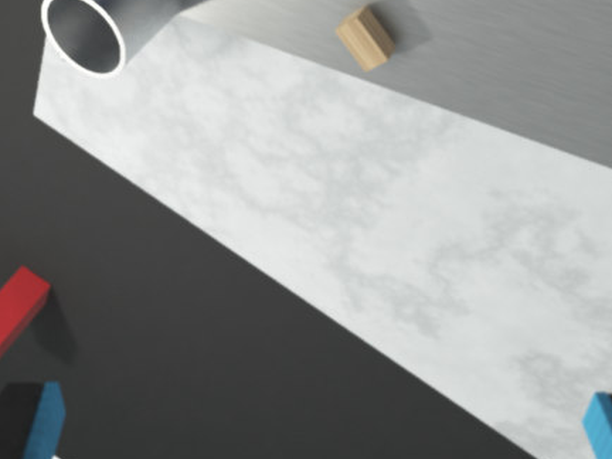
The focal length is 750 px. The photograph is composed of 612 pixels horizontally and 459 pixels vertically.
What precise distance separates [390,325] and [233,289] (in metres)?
1.459

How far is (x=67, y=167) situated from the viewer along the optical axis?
211.5 centimetres

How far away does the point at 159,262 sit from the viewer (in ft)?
7.435

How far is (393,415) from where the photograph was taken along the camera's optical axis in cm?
230.7

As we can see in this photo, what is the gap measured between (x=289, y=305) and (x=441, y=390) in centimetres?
132.5

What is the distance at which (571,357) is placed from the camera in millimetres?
684

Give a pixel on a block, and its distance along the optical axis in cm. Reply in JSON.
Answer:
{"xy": [366, 38], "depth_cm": 51.6}

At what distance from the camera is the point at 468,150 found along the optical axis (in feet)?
1.867

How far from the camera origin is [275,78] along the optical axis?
1.963 ft

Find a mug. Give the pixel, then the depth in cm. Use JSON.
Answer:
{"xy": [121, 7], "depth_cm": 51.3}

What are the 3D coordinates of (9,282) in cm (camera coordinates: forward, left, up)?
(264.9, 107.9, -19.3)

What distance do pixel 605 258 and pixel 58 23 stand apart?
451 millimetres

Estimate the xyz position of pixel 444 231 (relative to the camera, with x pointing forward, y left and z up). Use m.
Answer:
(0.640, -0.116, -0.002)

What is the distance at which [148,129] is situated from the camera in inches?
28.02

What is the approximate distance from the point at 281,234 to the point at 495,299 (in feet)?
0.692

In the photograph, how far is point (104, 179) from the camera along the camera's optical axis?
2.075 metres
